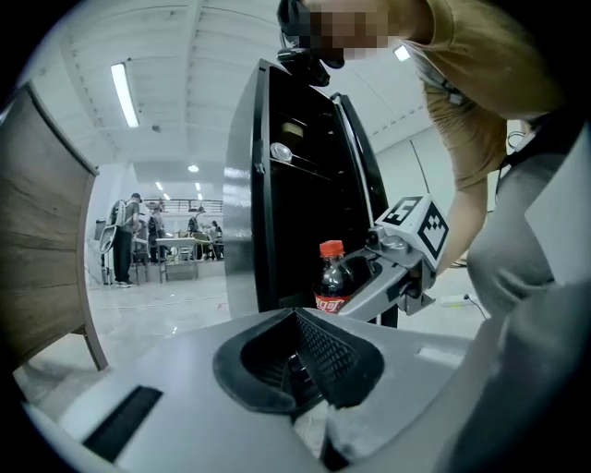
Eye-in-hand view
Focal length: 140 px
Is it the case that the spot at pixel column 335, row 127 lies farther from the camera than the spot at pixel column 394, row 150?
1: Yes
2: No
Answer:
2: No
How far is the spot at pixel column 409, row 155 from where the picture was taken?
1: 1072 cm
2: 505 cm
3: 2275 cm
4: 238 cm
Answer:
4: 238 cm
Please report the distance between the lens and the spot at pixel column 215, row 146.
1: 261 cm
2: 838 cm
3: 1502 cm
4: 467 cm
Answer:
1: 261 cm
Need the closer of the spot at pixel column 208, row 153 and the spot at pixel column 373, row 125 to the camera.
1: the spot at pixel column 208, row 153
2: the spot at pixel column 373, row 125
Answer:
2: the spot at pixel column 373, row 125
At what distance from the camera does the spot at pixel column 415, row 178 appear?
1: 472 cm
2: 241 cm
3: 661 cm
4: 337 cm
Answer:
2: 241 cm
